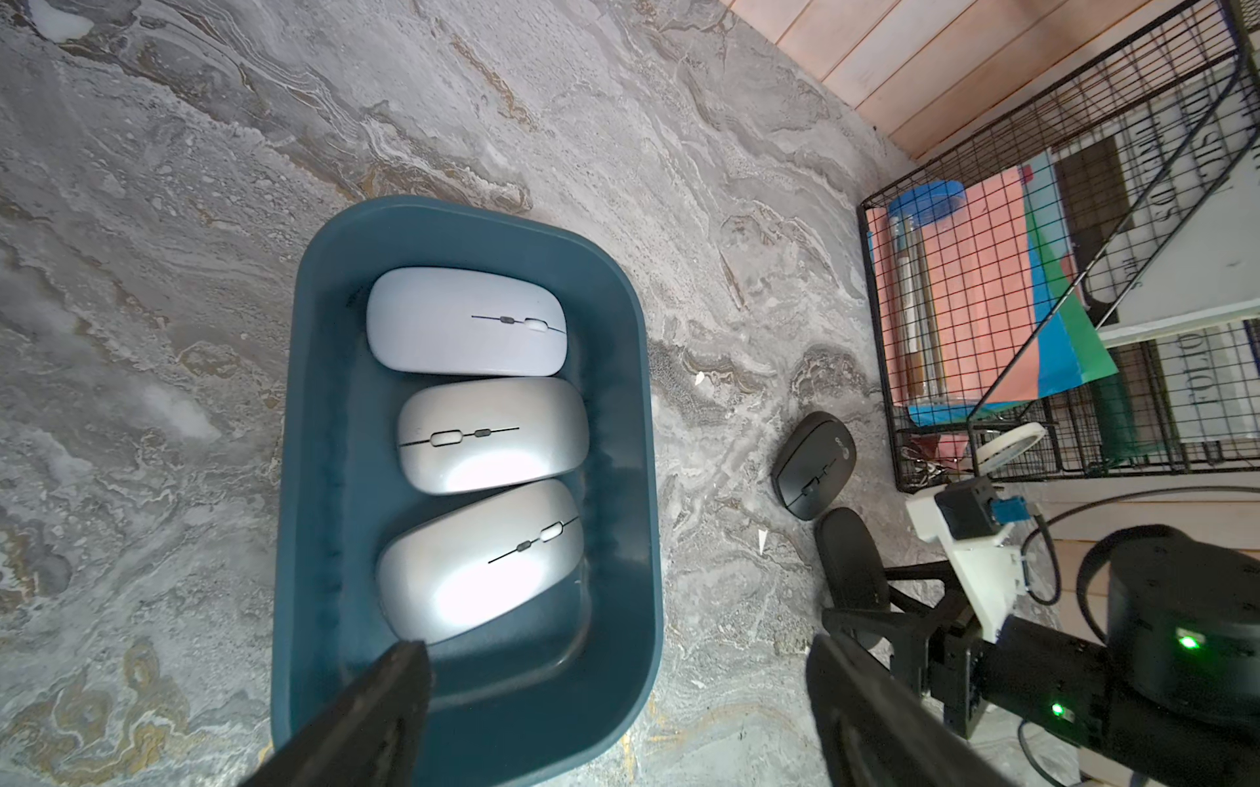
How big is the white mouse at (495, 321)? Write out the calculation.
Real size ≈ 10.9 cm
Edge pixels: (366, 318), (565, 324)
Apparent size = sqrt((565 - 366)^2 + (324 - 318)^2) = 199 px
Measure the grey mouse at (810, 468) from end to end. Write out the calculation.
Real size ≈ 8.5 cm
Edge pixels: (783, 504), (844, 425)
Apparent size = sqrt((844 - 783)^2 + (504 - 425)^2) = 100 px
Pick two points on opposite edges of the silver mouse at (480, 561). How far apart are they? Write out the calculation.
Real size ≈ 5.7 cm
Edge pixels: (458, 510), (504, 613)
Apparent size = sqrt((504 - 458)^2 + (613 - 510)^2) = 113 px
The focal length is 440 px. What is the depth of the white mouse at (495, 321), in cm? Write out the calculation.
Distance = focal length * real size / apparent size = 440 * 10.9 / 199 = 24.1 cm
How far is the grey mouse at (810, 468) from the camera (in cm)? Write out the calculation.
Distance = focal length * real size / apparent size = 440 * 8.5 / 100 = 37.4 cm
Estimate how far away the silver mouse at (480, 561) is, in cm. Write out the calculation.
Distance = focal length * real size / apparent size = 440 * 5.7 / 113 = 22.2 cm
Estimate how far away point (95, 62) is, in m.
0.209
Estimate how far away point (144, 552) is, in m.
0.191
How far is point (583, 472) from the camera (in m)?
0.289
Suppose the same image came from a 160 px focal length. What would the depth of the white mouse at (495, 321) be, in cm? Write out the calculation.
Distance = focal length * real size / apparent size = 160 * 10.9 / 199 = 8.8 cm
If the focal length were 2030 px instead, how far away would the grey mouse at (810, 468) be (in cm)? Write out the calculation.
Distance = focal length * real size / apparent size = 2030 * 8.5 / 100 = 172.6 cm
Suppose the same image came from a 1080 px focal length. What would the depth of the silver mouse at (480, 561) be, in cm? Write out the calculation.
Distance = focal length * real size / apparent size = 1080 * 5.7 / 113 = 54.5 cm
